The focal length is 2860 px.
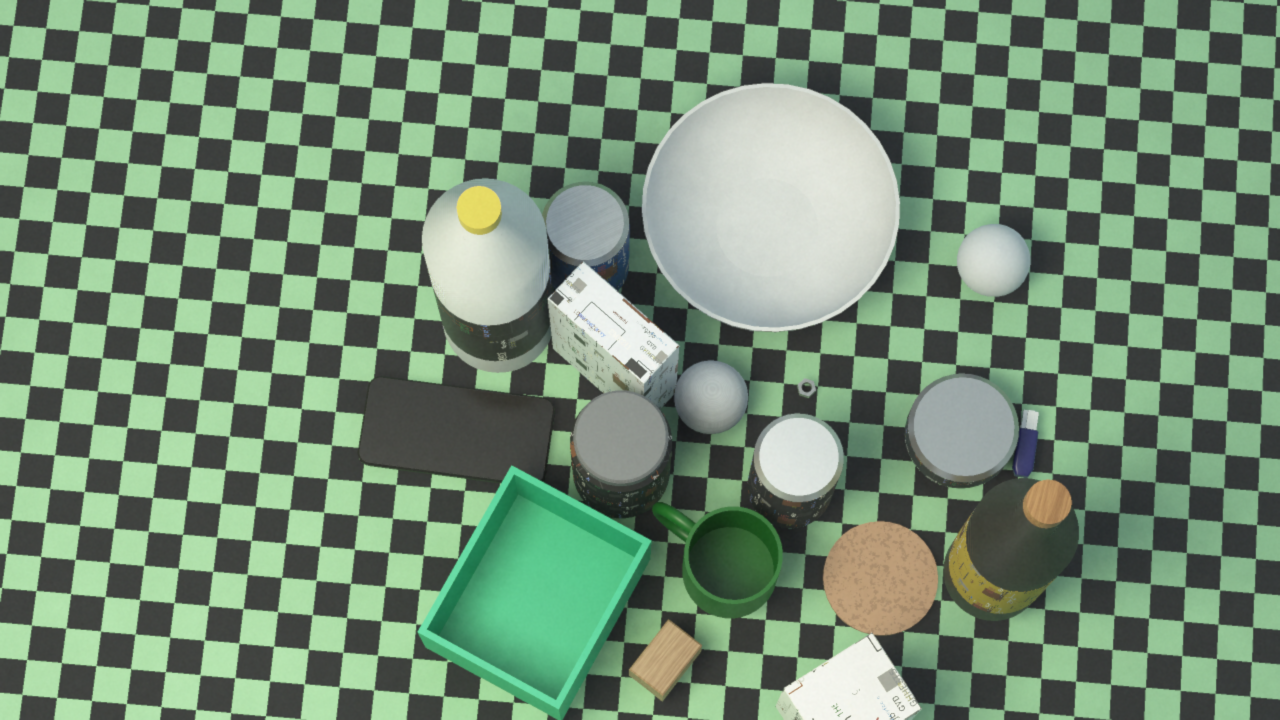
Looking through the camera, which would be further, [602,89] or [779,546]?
[602,89]

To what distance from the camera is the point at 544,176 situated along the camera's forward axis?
226.6 centimetres

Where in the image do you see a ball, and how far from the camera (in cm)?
(993, 260), 219.5 cm

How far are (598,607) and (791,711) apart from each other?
183 millimetres

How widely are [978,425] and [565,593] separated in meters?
0.341

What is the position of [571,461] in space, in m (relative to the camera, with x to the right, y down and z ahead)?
(-0.052, 0.076, 2.153)

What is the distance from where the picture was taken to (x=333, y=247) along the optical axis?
7.390ft

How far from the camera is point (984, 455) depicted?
2.181 meters

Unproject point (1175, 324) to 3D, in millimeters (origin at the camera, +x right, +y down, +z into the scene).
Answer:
(420, -28, 2241)

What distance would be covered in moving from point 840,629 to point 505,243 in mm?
434

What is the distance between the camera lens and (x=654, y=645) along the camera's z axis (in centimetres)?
214.2

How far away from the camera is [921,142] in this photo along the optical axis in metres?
2.274

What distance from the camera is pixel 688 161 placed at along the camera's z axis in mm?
2243

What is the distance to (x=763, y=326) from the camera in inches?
86.35

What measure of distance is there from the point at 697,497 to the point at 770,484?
132 mm

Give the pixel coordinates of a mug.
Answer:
[726, 558]

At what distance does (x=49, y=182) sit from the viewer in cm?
226.4

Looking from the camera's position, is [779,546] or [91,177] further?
[91,177]
